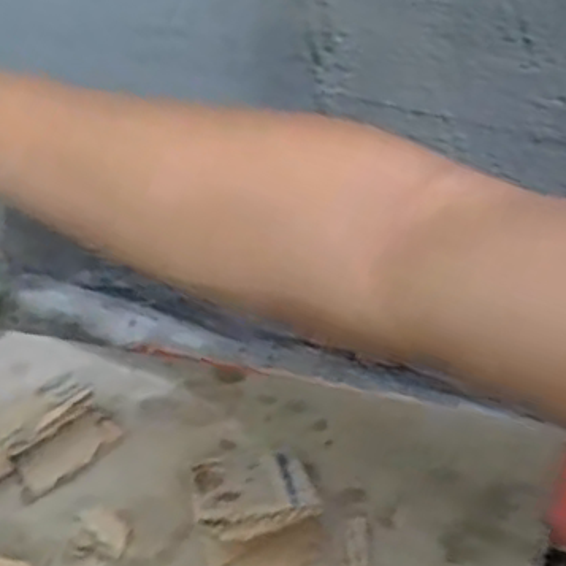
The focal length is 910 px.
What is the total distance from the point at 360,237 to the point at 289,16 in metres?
0.26

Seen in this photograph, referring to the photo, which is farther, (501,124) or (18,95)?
(501,124)

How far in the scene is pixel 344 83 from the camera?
573 mm

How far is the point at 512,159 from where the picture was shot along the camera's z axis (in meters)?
0.57

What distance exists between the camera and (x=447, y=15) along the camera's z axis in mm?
519

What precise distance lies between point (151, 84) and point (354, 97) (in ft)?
0.45

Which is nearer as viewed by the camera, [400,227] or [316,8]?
[400,227]

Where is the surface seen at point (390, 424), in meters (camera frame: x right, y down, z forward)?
(0.058, 0.076, 0.486)

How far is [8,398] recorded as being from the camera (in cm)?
49.8

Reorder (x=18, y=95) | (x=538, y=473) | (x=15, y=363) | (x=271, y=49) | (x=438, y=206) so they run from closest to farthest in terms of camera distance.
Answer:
1. (x=438, y=206)
2. (x=18, y=95)
3. (x=538, y=473)
4. (x=15, y=363)
5. (x=271, y=49)

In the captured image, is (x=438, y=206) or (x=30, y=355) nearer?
(x=438, y=206)

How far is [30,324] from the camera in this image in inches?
31.95

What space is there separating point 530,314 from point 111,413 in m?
0.27

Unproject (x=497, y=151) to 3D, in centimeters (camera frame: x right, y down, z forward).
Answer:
(13.4, -8.2, 57.3)

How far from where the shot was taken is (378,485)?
0.46m

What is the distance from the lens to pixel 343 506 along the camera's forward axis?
44.5 centimetres

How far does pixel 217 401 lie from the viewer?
50.6 centimetres

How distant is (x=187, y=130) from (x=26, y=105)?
8.5cm

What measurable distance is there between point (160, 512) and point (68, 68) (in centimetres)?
32.4

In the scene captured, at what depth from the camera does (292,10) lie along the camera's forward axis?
0.55 metres

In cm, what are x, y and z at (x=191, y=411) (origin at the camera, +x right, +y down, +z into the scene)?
(-5.0, 7.0, 49.3)

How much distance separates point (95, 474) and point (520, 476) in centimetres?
21.7

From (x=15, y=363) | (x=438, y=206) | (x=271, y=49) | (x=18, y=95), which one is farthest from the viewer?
(x=271, y=49)
